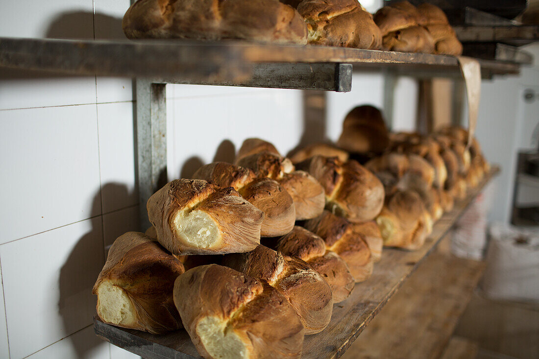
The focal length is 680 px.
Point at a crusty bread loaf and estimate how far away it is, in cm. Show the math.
Pixel: (204, 219)
Endpoints: (147, 208), (259, 229)
Apparent size = √((259 − 147)² + (229 − 208)²) = 114 px
Physical size ≈ 20.0 cm
Distance = focal length × physical size / apparent size = 680 × 20.0 / 114 = 119.3 cm
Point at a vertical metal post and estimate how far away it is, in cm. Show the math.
Pixel: (151, 142)
Endpoints: (143, 230), (151, 81)
Apparent size = √((151 − 143)² + (230 − 81)²) = 149 px
Physical size ≈ 31.3 cm
Distance = focal length × physical size / apparent size = 680 × 31.3 / 149 = 142.8 cm
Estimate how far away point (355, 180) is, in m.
1.576
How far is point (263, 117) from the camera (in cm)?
182.5
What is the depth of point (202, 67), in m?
0.954
